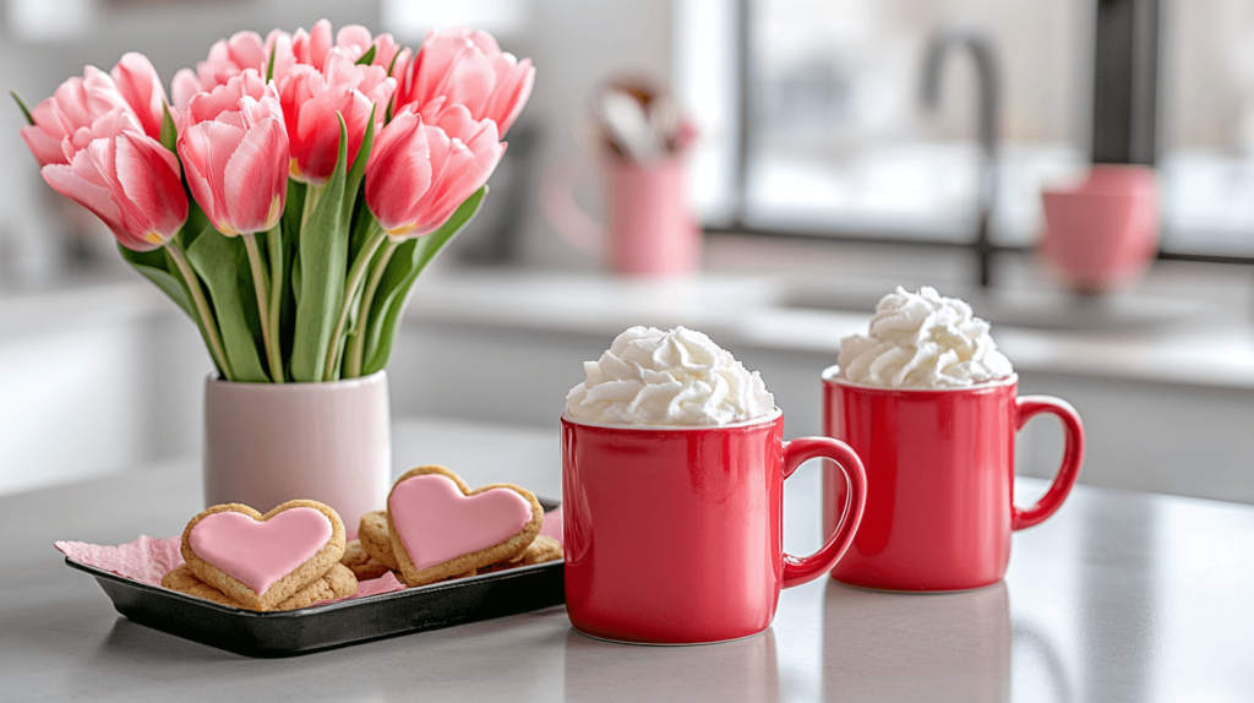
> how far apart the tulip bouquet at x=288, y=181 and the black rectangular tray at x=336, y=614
20.4 centimetres
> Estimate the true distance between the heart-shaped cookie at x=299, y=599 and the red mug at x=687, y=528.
16.4 centimetres
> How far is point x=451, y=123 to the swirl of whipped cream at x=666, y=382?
17.1 centimetres
